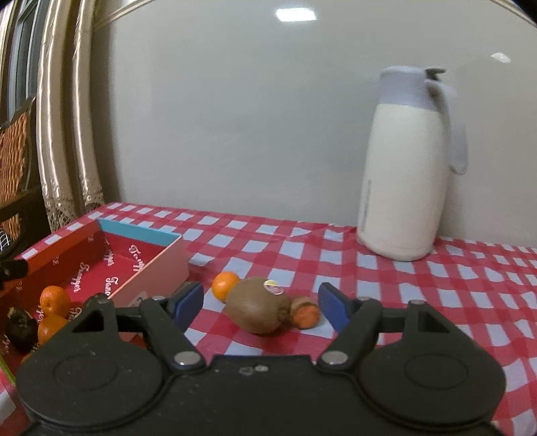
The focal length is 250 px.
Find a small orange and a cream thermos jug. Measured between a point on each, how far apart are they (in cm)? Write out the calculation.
Small orange: at (224, 285), depth ≈ 24.2 cm
Cream thermos jug: at (399, 167), depth ≈ 27.0 cm
Gap across the image ≈ 24.7 cm
Depth gap = 27.0 - 24.2 = 2.8 cm
Distance = √(gap across the image² + depth gap²) = √(24.7² + 2.8²) = 24.9 cm
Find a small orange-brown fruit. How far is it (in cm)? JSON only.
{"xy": [304, 313], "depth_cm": 21.0}
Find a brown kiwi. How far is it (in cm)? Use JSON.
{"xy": [260, 307], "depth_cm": 20.2}
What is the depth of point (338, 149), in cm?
40.8
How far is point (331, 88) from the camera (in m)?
0.37
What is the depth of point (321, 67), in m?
0.36
